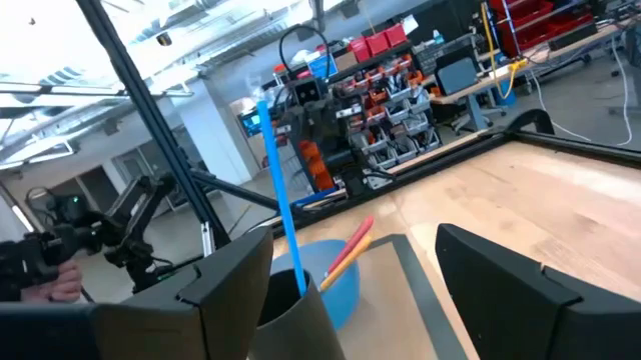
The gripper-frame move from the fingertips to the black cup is 3.0 centimeters to the left, 13.0 centimeters down and 8.3 centimeters forward.
